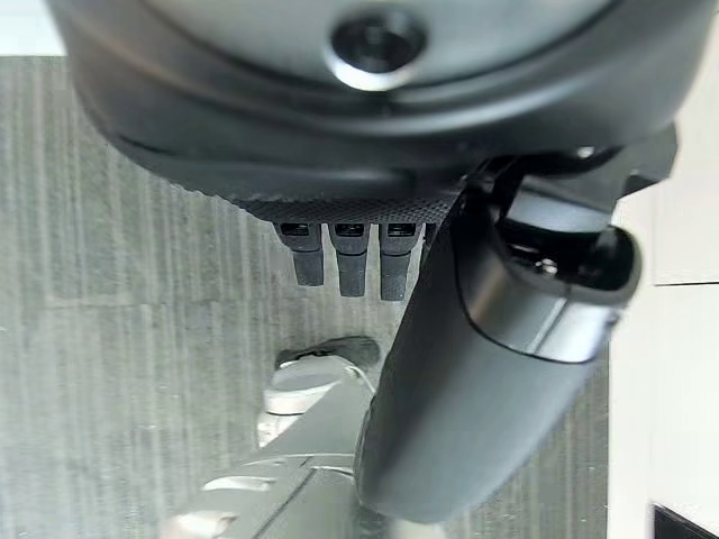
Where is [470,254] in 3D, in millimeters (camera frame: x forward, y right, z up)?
(56, 16, 5)

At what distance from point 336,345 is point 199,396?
0.238 meters

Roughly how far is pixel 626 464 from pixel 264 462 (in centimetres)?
82.1

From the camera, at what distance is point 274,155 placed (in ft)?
0.184

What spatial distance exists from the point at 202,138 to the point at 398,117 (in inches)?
1.21

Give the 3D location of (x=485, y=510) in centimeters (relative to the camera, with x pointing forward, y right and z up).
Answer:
(67.1, 21.5, -44.5)

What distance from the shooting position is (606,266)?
0.058 meters

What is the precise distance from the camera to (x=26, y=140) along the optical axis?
499mm

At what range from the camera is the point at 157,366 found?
55.2 centimetres

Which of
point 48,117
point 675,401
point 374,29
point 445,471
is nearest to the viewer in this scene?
point 374,29

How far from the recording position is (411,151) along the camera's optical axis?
55mm

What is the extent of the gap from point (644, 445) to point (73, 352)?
1007 mm

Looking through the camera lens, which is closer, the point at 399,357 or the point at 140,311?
the point at 399,357

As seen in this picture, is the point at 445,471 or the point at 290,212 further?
the point at 290,212

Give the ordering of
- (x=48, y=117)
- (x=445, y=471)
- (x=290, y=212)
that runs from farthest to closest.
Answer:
(x=48, y=117) > (x=290, y=212) > (x=445, y=471)

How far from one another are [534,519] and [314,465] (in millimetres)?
761

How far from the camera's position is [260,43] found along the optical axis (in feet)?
0.150

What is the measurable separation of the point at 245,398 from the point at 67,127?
49.5 cm

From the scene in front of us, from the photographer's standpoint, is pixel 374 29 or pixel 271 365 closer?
pixel 374 29

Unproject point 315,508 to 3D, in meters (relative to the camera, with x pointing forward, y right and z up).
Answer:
(0.119, -0.021, -0.078)

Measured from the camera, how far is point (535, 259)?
6.0cm

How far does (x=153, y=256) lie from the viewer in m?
0.540

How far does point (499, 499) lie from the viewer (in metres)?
0.677
